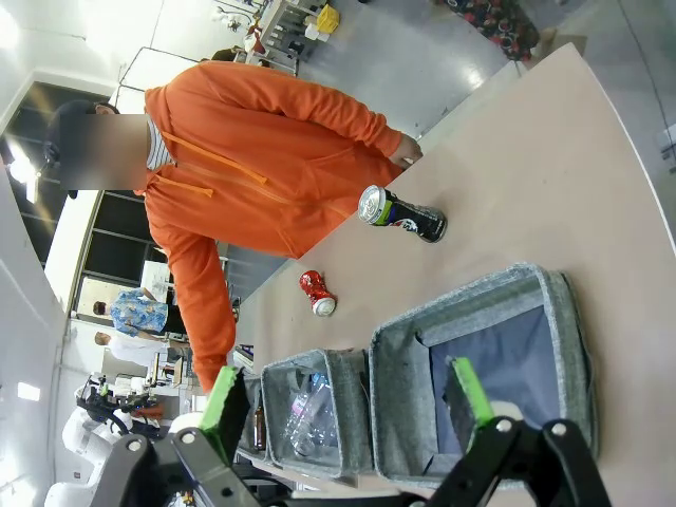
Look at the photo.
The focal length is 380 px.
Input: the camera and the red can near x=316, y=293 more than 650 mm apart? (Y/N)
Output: Y.
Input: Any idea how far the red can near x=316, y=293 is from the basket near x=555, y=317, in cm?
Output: 59.3
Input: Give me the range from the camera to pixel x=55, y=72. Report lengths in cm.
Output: 420.7
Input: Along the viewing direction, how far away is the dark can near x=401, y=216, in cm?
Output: 54.1
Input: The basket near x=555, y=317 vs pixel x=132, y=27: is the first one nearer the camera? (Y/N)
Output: Y.
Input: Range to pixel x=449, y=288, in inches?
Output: 21.3
